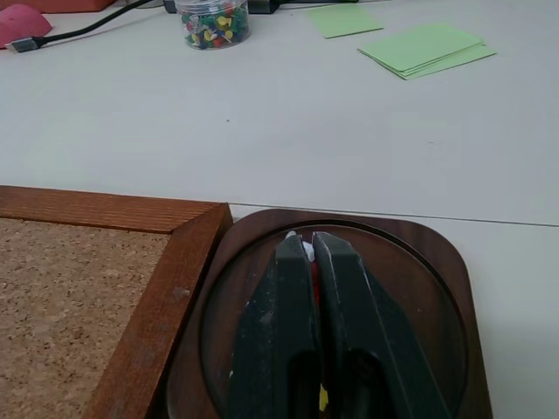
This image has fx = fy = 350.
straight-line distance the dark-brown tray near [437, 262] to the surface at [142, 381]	11cm
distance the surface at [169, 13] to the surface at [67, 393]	41cm
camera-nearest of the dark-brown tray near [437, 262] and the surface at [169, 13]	the dark-brown tray near [437, 262]
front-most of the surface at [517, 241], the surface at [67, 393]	the surface at [67, 393]
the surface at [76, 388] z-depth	11cm
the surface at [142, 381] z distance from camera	10cm
